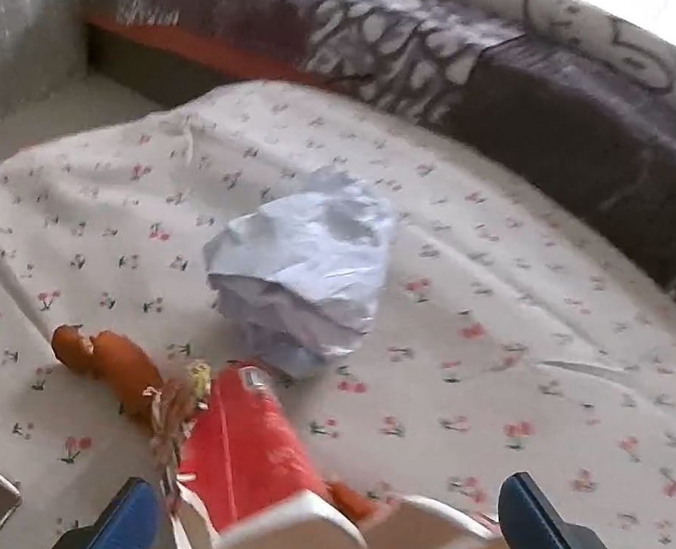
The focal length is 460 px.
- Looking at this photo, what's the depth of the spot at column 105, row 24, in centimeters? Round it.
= 93
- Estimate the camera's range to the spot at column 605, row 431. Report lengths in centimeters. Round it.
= 21
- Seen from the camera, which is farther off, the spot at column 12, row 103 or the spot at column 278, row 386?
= spot at column 12, row 103
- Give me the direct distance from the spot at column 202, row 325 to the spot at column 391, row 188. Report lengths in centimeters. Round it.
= 17
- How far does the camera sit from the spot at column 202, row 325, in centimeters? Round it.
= 24
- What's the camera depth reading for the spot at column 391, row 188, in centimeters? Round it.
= 33
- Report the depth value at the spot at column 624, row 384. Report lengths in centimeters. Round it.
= 24
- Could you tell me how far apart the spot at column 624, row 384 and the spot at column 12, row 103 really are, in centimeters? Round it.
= 142
